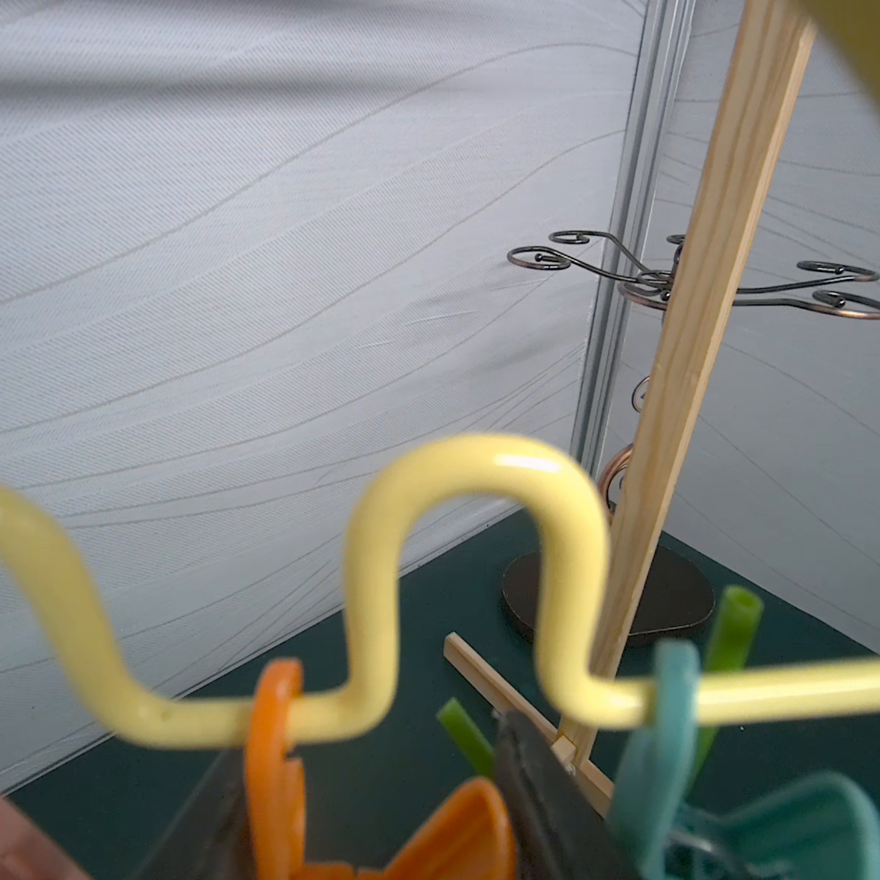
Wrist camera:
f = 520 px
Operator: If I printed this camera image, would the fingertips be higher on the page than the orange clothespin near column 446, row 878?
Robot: yes
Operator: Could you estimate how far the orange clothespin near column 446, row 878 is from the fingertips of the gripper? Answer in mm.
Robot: 22
